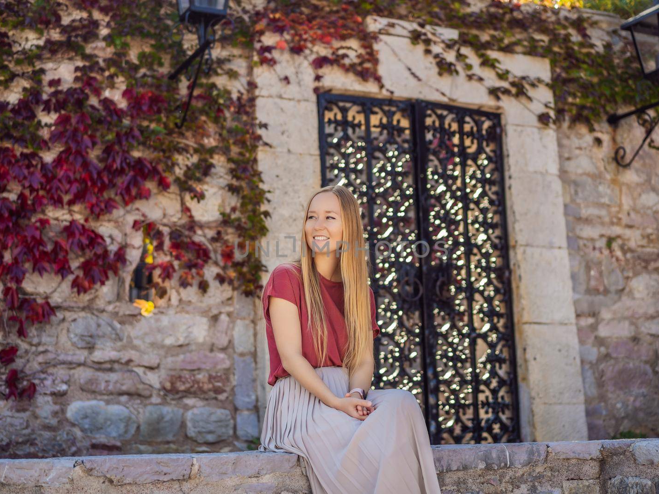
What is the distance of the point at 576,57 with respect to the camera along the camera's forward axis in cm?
542

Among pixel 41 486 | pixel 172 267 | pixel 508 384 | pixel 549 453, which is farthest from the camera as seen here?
pixel 508 384

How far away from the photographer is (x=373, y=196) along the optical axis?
4.79 metres

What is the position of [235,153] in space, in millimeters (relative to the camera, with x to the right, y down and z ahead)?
(-524, -527, 4421)

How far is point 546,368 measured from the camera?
4.87m

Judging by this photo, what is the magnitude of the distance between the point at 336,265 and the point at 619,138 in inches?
130

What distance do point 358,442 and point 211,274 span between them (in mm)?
2014

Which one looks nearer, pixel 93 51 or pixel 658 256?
pixel 93 51

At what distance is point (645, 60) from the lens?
5.32 m

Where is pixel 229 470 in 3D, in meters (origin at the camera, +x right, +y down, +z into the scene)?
(-0.33, 0.72, 2.55)

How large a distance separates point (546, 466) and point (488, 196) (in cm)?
241

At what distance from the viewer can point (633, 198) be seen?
5380mm

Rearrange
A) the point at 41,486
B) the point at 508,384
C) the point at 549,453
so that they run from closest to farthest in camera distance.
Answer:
the point at 41,486 < the point at 549,453 < the point at 508,384

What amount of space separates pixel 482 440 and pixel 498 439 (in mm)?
96

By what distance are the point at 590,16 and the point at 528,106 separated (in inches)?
37.7

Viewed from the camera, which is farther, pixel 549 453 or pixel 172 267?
pixel 172 267

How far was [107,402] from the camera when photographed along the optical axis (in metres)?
3.96

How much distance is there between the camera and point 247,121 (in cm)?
447

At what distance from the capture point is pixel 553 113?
5.25m

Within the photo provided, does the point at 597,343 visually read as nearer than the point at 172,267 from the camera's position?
No

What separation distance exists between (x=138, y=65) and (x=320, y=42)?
3.60 ft

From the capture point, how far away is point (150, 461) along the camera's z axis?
2480 mm

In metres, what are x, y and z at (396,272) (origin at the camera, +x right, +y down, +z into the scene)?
(0.40, 0.15, 4.78)
